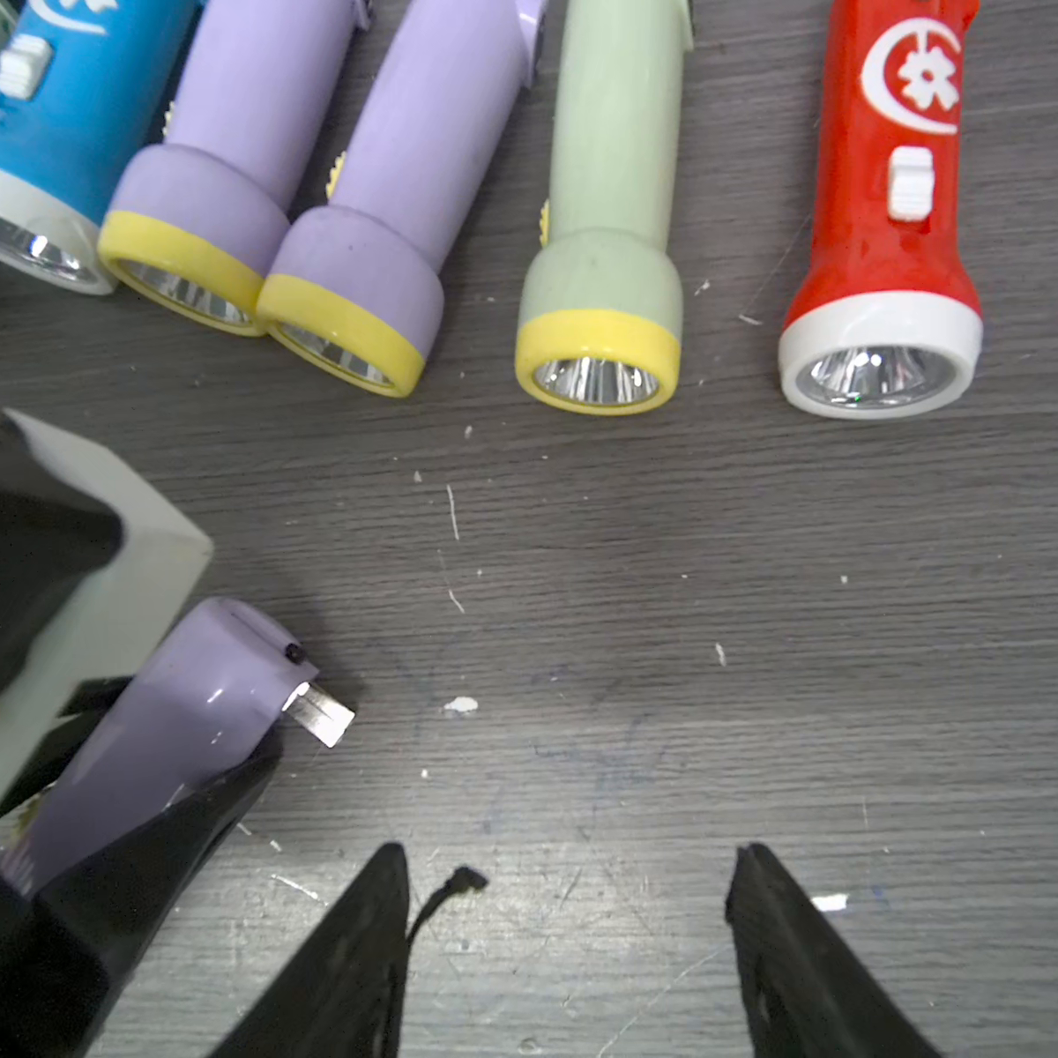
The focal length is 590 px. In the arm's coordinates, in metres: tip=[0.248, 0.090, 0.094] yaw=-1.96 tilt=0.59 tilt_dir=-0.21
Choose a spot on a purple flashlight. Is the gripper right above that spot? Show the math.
Purple flashlight: at (196, 222)
Going straight down, the gripper lands at: (621, 747)
Error right in the picture ≈ -0.108 m
Error up in the picture ≈ 0.133 m
Picture right, in the arm's axes = (cos(yaw), sin(yaw)) = (cos(-1.96), sin(-1.96)) = (-0.379, -0.925)
Picture up, in the arm's axes = (-sin(yaw), cos(yaw)) = (0.925, -0.379)
Move = error right × picture right + error up × picture up = -0.108 × (-0.379, -0.925) + 0.133 × (0.925, -0.379) = (0.164, 0.049) m
Target = tip + move = (0.248, 0.090) + (0.164, 0.049) = (0.412, 0.139) m
Length of the move = √(0.164² + 0.049²) = 0.171 m
Lined up (within 0.02 m)? 0.171 ≥ 0.02, so no
